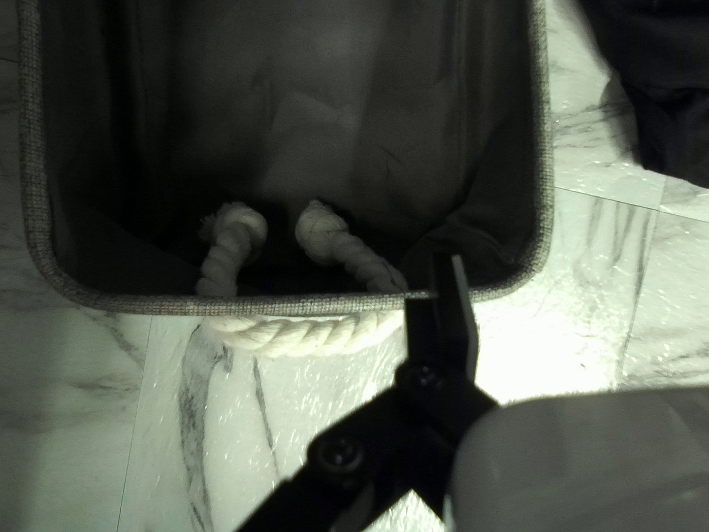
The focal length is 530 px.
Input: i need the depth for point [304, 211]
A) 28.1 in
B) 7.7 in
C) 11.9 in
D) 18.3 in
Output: C) 11.9 in
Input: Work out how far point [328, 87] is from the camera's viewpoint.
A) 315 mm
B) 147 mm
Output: A) 315 mm
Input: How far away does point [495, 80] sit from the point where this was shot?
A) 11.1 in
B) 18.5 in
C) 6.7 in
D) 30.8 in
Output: A) 11.1 in
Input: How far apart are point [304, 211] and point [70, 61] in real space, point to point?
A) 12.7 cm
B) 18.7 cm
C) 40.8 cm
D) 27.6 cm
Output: A) 12.7 cm
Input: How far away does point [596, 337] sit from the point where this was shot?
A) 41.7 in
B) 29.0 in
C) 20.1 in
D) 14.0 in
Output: D) 14.0 in
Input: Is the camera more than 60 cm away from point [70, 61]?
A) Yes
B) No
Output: B) No
